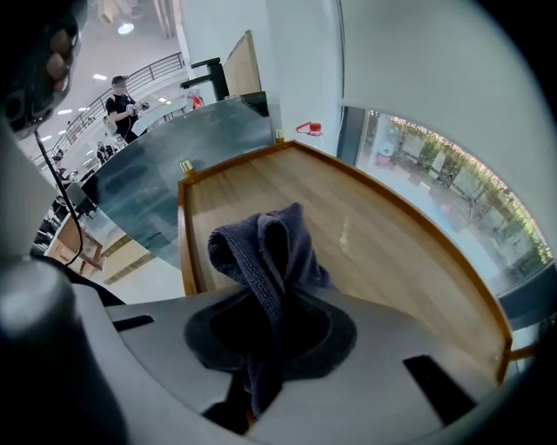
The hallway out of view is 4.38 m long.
Verify: the surface at (204, 305) has smaller depth from the camera than the surface at (310, 191).
yes
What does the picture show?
A gripper holds a crumpled cloth over a wooden tray-like surface, with a person and a railing in the background.
Is the surface at (221, 199) nearer than 9 centimeters to the camera or not?
no
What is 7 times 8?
It is 56
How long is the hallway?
4.38 m
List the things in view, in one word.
Cloth, tray, gripper, table, person, railing, window
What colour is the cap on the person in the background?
The person's cap is black.
Looking at this photo, what's the depth of the dark grey-blue cloth at (265, 248), in centimeters? Round it. Number only.
9
